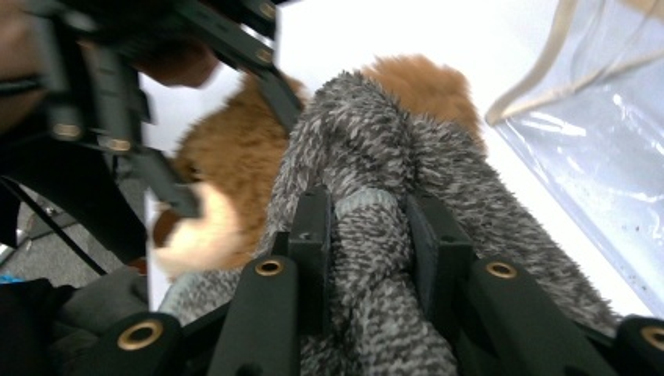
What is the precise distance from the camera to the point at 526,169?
255 mm

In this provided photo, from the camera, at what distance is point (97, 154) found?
0.414 m

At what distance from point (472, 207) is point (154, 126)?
354 mm

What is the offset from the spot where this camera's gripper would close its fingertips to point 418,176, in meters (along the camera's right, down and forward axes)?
(0.020, -0.010, 0.001)

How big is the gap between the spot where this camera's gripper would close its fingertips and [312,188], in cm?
2.1

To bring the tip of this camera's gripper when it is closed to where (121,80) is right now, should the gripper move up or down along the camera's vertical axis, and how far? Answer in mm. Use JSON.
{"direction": "up", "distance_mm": 55}

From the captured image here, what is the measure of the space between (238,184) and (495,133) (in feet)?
0.710

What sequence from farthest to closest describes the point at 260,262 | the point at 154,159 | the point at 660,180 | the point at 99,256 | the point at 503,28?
the point at 99,256, the point at 503,28, the point at 660,180, the point at 154,159, the point at 260,262

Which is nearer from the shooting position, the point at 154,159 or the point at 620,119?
the point at 154,159

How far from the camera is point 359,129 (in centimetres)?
10.0

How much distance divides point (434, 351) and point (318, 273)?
2.8 cm

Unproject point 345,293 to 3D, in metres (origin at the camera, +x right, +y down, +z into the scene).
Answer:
(0.003, 0.024, 0.076)

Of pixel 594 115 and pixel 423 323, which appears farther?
pixel 594 115

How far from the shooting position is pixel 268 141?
0.175m

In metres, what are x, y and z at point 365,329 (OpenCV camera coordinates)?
(0.007, 0.030, 0.071)

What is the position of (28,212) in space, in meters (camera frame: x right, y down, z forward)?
(-1.131, 0.091, 1.262)

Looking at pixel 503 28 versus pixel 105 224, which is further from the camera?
pixel 105 224

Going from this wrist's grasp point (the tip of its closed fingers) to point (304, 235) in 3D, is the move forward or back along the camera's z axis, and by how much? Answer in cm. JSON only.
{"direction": "back", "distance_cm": 3.9}

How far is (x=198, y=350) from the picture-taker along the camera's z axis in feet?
0.202

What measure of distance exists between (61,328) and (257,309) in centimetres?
36.7

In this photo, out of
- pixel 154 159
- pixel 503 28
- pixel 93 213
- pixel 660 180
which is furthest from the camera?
pixel 93 213

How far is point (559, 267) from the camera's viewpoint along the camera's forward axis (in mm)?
91

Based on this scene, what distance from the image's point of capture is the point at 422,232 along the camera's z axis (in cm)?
8.1

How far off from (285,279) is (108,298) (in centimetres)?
36.6

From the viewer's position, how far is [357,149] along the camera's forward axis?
0.329ft

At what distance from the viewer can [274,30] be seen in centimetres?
17.0

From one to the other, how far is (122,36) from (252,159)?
8.1 centimetres
